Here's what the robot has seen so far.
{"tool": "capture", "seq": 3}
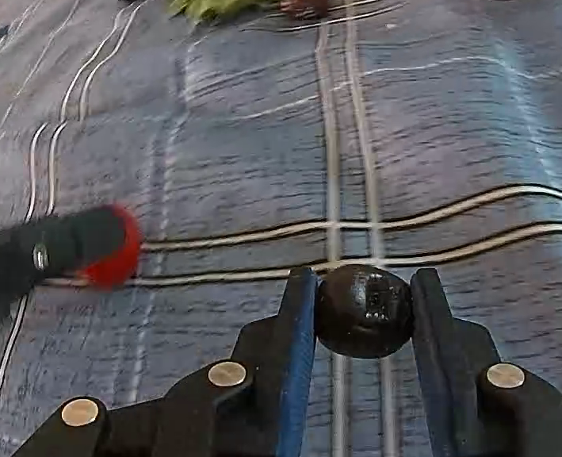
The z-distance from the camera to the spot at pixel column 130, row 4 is 33.2 cm.
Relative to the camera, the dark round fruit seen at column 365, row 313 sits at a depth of 10.7 cm.
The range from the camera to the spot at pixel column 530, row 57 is 19.0 cm.
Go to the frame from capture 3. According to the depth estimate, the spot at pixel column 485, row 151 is 16.4 cm from the camera.
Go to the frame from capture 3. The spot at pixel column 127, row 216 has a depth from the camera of 18.3 cm.
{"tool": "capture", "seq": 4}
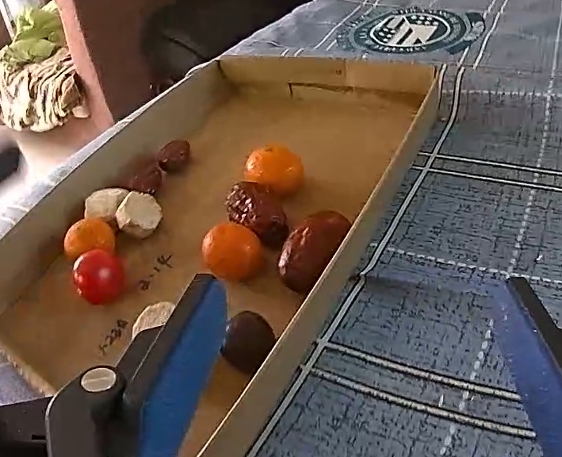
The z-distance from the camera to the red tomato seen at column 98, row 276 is 25.6 cm.
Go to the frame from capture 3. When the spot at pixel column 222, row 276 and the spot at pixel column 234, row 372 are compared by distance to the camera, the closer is the spot at pixel column 234, row 372.
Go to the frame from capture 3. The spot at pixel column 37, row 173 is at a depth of 23.2 cm.
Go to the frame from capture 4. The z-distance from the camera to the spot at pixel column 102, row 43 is 144.3 cm.
